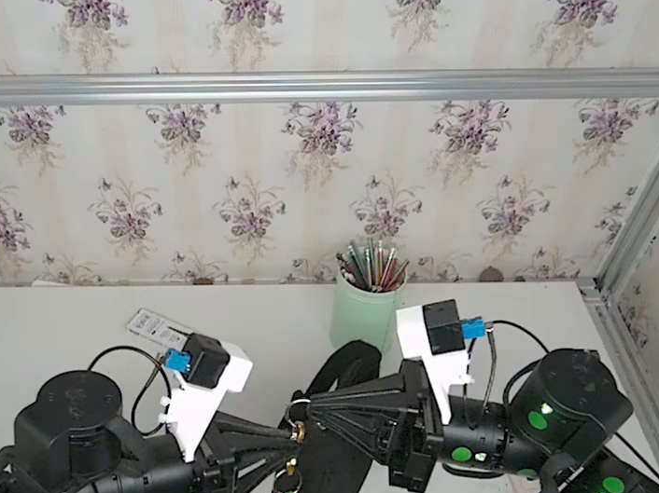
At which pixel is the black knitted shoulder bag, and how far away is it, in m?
(329, 475), 0.557 m
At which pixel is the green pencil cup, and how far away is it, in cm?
(355, 310), 105.5 cm
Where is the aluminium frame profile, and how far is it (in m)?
(525, 78), 0.964 m
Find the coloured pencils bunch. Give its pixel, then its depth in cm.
(375, 267), 107.3 cm
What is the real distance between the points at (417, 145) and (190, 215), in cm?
38.9
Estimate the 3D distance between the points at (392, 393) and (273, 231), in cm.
69.1
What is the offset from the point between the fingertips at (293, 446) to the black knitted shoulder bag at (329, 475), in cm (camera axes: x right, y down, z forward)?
2.8, 1.9, -3.4
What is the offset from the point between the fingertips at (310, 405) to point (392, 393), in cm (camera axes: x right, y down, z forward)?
6.4, -1.2, -2.3
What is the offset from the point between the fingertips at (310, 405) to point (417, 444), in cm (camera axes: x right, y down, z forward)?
8.8, 3.1, -0.8
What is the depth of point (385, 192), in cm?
114.5
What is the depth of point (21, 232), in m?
1.190
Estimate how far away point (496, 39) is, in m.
0.955
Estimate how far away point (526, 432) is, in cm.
51.2
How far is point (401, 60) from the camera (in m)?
0.972
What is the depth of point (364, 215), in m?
1.184
